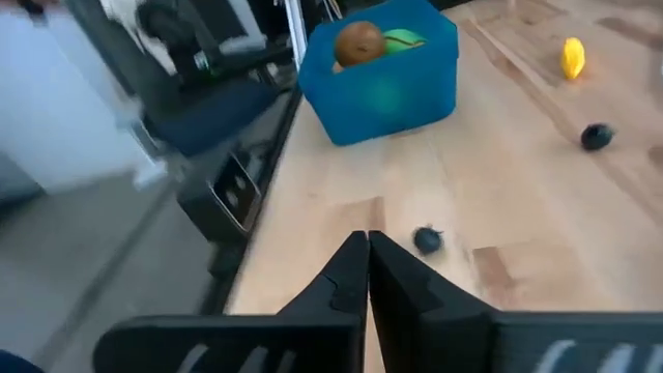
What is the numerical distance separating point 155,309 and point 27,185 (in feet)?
9.15

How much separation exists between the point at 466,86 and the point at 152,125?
1.50 metres

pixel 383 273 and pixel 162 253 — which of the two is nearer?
pixel 383 273

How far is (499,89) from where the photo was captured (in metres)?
0.29

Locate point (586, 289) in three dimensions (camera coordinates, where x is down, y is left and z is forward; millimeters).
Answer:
(44, -105, 140)

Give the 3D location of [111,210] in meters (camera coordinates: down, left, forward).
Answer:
(0.170, 1.597, 2.342)

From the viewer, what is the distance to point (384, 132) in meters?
0.29

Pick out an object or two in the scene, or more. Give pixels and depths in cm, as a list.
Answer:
- brown kiwi ball (359, 44): 31.4 cm
- tupperware (378, 72): 24.7 cm

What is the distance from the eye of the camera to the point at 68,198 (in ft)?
9.25

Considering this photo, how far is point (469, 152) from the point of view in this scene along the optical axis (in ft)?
0.78

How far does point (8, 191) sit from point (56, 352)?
2.71 meters

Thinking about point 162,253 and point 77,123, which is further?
point 77,123

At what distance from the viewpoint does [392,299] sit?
0.239 ft

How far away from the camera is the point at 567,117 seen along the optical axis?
9.16 inches

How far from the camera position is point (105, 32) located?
4.589ft

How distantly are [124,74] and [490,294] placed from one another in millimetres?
1757

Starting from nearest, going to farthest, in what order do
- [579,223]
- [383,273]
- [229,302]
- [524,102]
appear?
[383,273] → [579,223] → [229,302] → [524,102]

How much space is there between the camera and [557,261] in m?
0.15
